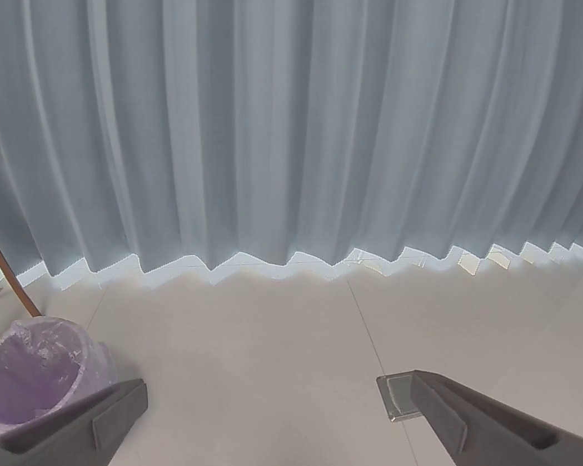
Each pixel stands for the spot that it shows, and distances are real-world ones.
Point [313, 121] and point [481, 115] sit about 50.5 centimetres from each other.
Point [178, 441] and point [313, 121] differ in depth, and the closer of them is point [178, 441].
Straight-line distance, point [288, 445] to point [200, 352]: 31.3 centimetres.
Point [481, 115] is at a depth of 73.3 centimetres.
